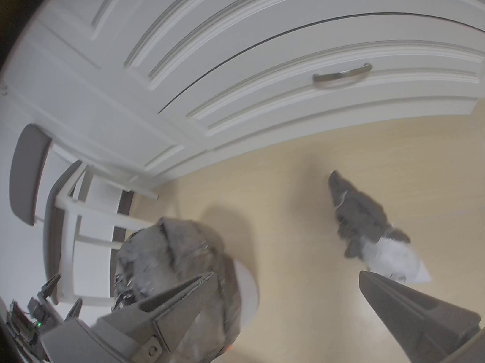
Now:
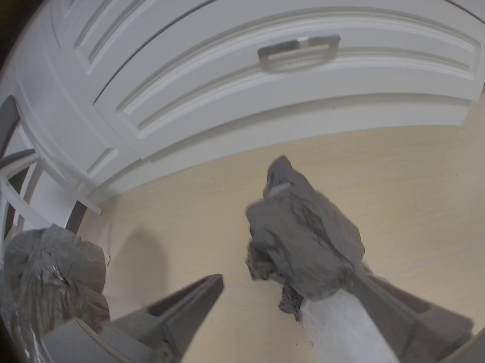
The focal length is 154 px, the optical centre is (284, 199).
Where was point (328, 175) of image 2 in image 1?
[360, 160]
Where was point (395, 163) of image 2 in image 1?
[407, 151]
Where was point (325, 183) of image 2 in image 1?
[358, 165]
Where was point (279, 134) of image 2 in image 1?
[322, 127]
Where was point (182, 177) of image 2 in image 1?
[243, 161]
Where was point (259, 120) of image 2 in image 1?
[309, 119]
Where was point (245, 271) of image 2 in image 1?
[311, 223]
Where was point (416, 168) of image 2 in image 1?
[422, 155]
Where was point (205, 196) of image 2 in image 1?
[271, 176]
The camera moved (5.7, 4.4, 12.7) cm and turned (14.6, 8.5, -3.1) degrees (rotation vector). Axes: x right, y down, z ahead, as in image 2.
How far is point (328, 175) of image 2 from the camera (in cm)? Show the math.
Match in image 1: (360, 160)
Lens distortion: too large to triangulate
Estimated depth ≈ 23.5 cm
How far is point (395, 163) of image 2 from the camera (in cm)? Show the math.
Match in image 1: (407, 151)
Lens distortion: too large to triangulate
Estimated depth ≈ 21.7 cm
